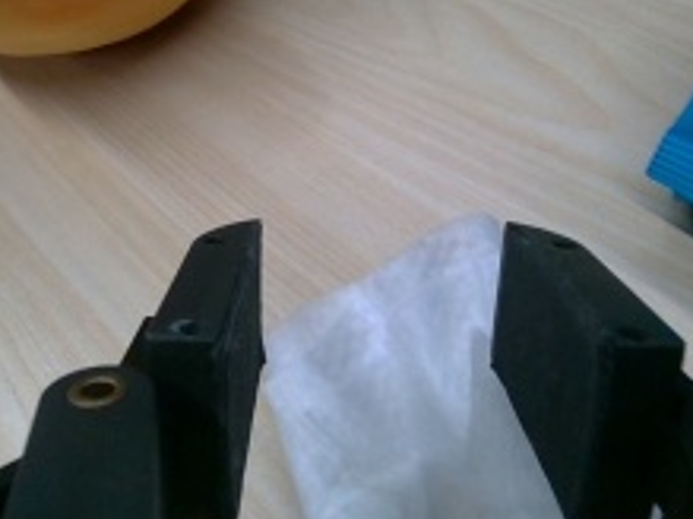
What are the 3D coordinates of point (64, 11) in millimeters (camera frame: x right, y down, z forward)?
(-83, -73, 195)

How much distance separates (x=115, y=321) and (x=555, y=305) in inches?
5.00

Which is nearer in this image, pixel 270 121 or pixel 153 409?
pixel 153 409

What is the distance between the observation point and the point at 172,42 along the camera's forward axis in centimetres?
23.5

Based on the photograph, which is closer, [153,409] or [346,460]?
[153,409]

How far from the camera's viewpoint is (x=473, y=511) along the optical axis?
0.127m

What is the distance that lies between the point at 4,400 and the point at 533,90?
0.165 m

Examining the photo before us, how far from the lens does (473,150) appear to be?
189 millimetres

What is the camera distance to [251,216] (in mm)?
188

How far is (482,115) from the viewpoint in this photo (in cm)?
19.6

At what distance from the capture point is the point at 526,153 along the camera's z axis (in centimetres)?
18.6

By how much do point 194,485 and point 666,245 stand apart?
5.17 inches

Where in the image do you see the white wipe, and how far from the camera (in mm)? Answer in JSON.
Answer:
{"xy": [403, 428], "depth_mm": 140}

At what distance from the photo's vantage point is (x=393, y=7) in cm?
22.7

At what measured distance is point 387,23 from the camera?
0.733ft

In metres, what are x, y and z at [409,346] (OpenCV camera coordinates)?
(0.013, 0.018, 0.146)

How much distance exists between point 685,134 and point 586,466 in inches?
4.04

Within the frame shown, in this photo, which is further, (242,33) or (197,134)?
(242,33)
